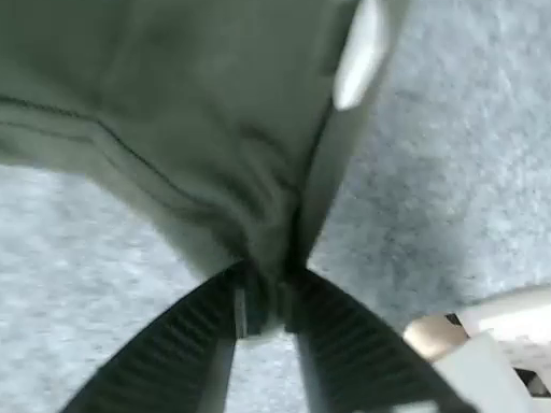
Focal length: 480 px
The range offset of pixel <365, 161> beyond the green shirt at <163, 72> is 3.0 cm.
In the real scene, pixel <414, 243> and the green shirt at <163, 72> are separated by 12.1 cm, point to point.
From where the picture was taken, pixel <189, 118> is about 15.9 cm away.
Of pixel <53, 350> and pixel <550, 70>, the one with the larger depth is pixel <53, 350>.
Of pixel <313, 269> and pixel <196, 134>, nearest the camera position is pixel <196, 134>.
